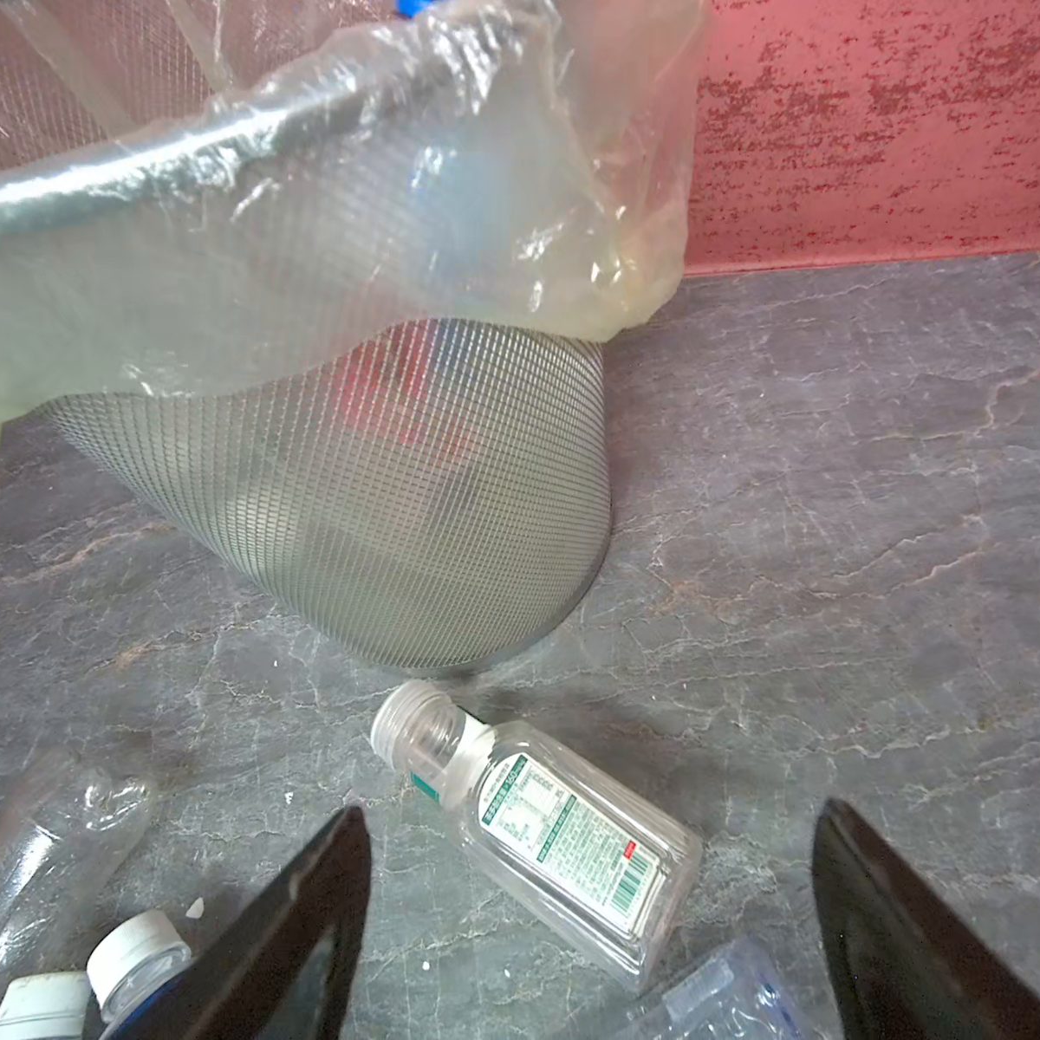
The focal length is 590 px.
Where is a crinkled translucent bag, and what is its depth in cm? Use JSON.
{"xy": [290, 236], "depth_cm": 11.9}
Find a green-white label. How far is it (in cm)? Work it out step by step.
Position in the image: (544, 821)
Edge pixels: (485, 777), (649, 901)
Span in the image = sqrt((649 - 485)**2 + (901 - 777)**2) = 206 px
Physical span ~ 8.0 cm
Distance = focal length * physical span / span in the image = 590 * 8.0 / 206 = 22.9 cm
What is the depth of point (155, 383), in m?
0.14
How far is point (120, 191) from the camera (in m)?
0.11
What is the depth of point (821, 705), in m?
0.31
